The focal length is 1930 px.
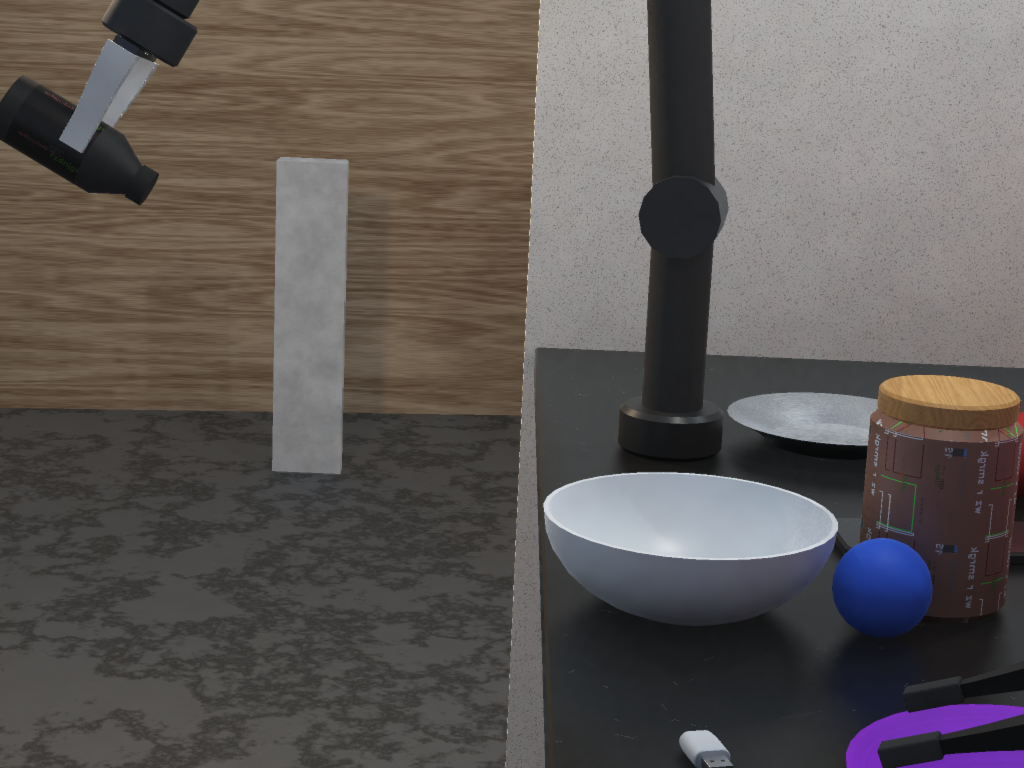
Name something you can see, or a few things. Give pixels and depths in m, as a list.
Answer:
- bottle [42,130]: 1.507 m
- bowl [688,531]: 1.216 m

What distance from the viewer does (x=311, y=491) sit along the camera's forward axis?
366.4cm

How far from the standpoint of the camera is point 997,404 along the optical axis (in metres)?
1.115

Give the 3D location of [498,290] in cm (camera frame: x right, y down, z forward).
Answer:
(-3.0, -20.5, 423.2)

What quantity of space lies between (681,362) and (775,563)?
407 mm

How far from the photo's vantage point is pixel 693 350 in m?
1.458

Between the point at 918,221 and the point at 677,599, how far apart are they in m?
0.840

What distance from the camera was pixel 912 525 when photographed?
3.692 feet

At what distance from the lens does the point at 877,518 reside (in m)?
1.143

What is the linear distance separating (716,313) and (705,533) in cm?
64.3

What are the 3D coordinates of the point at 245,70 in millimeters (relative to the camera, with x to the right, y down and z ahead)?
(-561, -659, 4063)

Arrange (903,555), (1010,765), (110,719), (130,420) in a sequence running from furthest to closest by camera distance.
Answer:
1. (130,420)
2. (110,719)
3. (903,555)
4. (1010,765)

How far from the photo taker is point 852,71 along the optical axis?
70.08 inches

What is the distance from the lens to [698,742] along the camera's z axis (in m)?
0.931

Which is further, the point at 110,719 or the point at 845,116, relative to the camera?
the point at 110,719

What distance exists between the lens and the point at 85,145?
1501 millimetres

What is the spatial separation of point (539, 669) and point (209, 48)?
2.437 m

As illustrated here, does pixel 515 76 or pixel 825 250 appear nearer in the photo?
pixel 825 250
